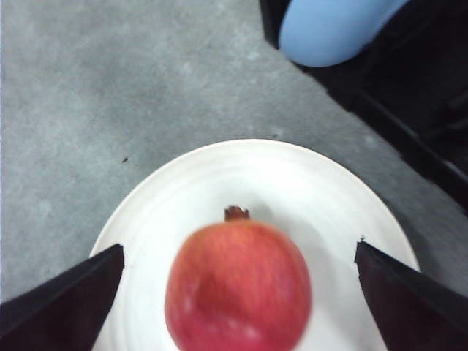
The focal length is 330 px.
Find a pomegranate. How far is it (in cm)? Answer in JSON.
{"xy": [238, 288], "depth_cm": 14.1}
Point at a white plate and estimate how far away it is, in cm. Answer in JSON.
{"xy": [292, 175], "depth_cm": 22.6}
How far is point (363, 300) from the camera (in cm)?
11.1
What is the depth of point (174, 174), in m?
0.232
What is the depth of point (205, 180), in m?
0.237
